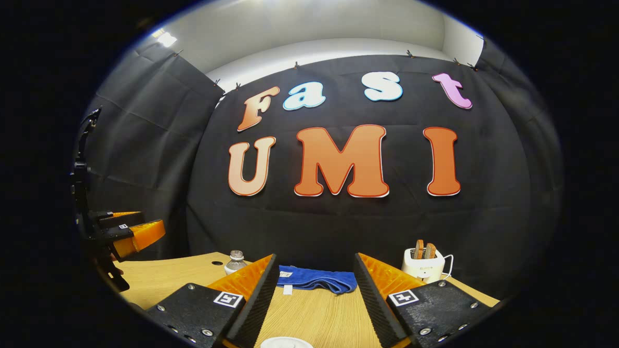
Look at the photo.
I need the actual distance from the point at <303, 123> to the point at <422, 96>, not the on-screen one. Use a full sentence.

The direct distance between the point at <303, 123> and the point at <422, 96> works out to 57.7 cm.

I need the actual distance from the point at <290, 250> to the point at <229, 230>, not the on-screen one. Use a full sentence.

The direct distance between the point at <290, 250> and the point at <229, 230> works out to 32.4 cm.

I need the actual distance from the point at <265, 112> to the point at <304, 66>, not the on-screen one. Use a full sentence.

The direct distance between the point at <265, 112> and the point at <304, 66> works out to 45.1 cm.

